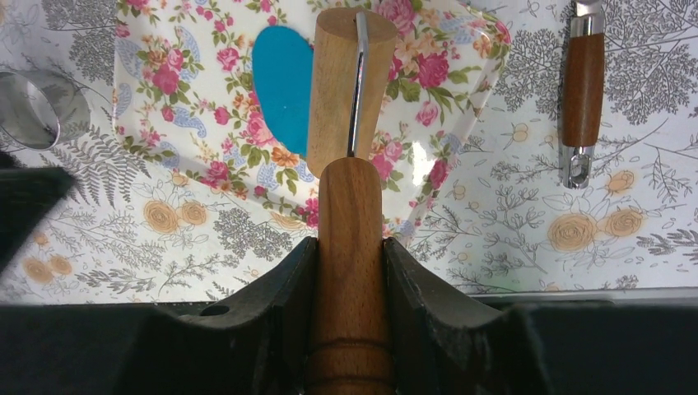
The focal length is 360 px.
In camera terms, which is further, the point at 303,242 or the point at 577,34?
the point at 577,34

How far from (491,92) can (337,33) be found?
0.166 meters

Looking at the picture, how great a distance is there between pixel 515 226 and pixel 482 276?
0.060 meters

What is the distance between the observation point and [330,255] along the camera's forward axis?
12.3 cm

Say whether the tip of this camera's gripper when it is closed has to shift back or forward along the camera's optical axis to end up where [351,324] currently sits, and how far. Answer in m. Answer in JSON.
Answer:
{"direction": "back", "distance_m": 0.045}

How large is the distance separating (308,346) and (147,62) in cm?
31.6

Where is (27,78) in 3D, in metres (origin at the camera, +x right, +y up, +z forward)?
(-0.294, 0.111, 0.319)

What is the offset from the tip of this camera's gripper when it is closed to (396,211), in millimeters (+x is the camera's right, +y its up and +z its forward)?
(42, 8, 184)

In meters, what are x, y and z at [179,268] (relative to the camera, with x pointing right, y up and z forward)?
(-0.198, -0.077, 0.407)

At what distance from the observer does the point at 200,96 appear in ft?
1.032

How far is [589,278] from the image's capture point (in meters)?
0.332

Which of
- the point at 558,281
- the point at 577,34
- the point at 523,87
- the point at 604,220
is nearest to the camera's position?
the point at 577,34

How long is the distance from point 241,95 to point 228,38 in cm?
4.6

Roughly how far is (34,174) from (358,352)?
19.0cm

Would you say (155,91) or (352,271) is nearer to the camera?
(352,271)

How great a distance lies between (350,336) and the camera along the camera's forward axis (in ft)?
0.333

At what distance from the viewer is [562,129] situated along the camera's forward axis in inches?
10.67

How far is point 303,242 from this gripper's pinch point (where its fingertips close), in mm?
23

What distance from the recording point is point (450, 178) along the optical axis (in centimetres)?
31.4

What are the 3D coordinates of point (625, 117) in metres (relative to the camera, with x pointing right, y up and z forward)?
(0.211, 0.065, 0.271)

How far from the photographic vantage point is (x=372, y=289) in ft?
0.373

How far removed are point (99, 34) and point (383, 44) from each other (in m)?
0.285

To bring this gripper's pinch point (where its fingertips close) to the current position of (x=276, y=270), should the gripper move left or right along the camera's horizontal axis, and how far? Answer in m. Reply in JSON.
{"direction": "left", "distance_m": 0.022}

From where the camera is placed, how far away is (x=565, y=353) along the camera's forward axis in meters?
0.031

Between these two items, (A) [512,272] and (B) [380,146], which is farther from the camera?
(A) [512,272]

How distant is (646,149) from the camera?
0.278 meters

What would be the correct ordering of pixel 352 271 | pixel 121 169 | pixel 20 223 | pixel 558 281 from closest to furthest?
pixel 352 271 < pixel 20 223 < pixel 558 281 < pixel 121 169
